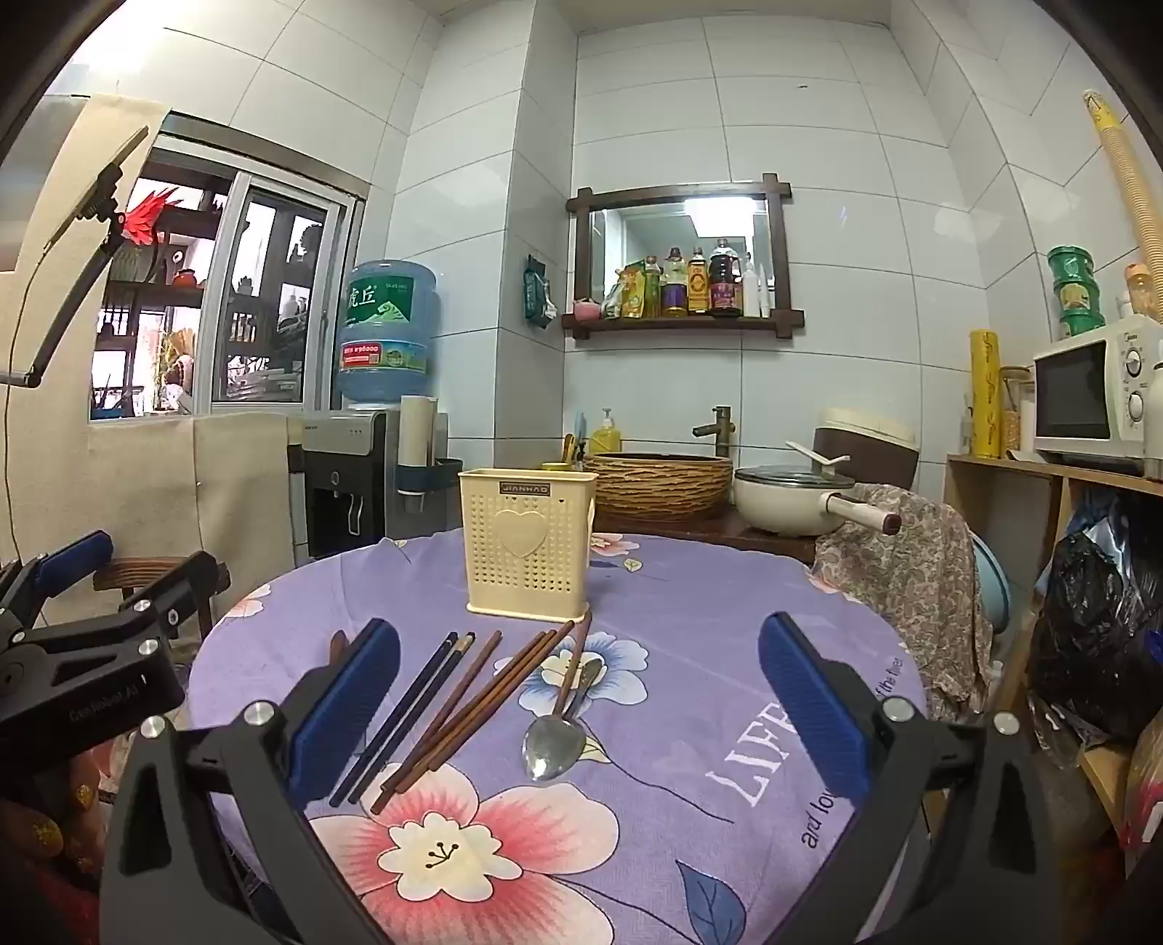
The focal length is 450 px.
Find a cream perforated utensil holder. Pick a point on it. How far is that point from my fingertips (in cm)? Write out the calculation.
Where the fingertips would meet: pixel (584, 615), depth ≈ 12.9 cm
Cream perforated utensil holder: pixel (527, 520), depth ≈ 44.6 cm
Forward = object depth - fingertip depth = 44.6 - 12.9 = 31.7 cm
Right of the fingertips ≈ -5.5 cm
Down from the fingertips ≈ -0.9 cm
Straight-line distance = √(forward² + right² + down²) = √(31.7² + (-5.5)² + (-0.9)²) = 32.2 cm
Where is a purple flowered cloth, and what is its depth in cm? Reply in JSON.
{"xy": [692, 821], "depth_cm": 17.9}
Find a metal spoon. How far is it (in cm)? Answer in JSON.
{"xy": [554, 743], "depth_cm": 25.1}
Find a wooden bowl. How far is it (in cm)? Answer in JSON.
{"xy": [660, 487], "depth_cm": 96.2}
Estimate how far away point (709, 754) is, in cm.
23.4
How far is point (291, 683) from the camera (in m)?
0.28
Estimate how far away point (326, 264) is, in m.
1.07
